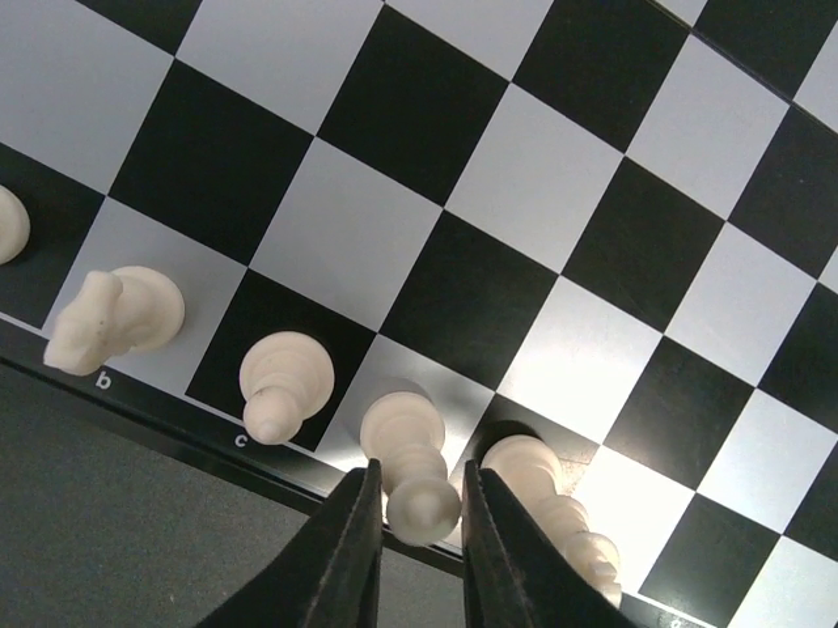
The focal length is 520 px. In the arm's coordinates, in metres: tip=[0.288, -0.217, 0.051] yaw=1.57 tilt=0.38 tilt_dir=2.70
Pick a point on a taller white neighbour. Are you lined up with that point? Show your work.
Taller white neighbour: at (128, 308)
Where the gripper would land: (406, 446)
Offset right in the picture ≈ -0.052 m
Offset up in the picture ≈ 0.035 m
Picture right, in the arm's axes = (cos(yaw), sin(yaw)) = (cos(1.57), sin(1.57)) = (0.001, 1.000)
Picture up, in the arm's axes = (-sin(yaw), cos(yaw)) = (-1.000, 0.001)
Move = offset right × picture right + offset up × picture up = -0.052 × (0.001, 1.000) + 0.035 × (-1.000, 0.001) = (-0.035, -0.052) m
New position = tip + move = (0.288, -0.217) + (-0.035, -0.052) = (0.253, -0.269) m
Length of the move = √((-0.035)² + (-0.052)²) = 0.063 m
Lined up (within 0.02 m)? 0.063 ≥ 0.02, so no
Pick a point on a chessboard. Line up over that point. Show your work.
Chessboard: at (554, 215)
Where the gripper would land: (406, 446)
Offset right in the picture ≈ 0.034 m
Offset up in the picture ≈ 0.054 m
Picture right, in the arm's axes = (cos(yaw), sin(yaw)) = (cos(1.57), sin(1.57)) = (0.001, 1.000)
Picture up, in the arm's axes = (-sin(yaw), cos(yaw)) = (-1.000, 0.001)
Move = offset right × picture right + offset up × picture up = 0.034 × (0.001, 1.000) + 0.054 × (-1.000, 0.001) = (-0.054, 0.034) m
New position = tip + move = (0.288, -0.217) + (-0.054, 0.034) = (0.234, -0.183) m
Length of the move = √((-0.054)² + 0.034²) = 0.064 m
Lined up to begin with (within 0.02 m)? 0.064 ≥ 0.02, so no
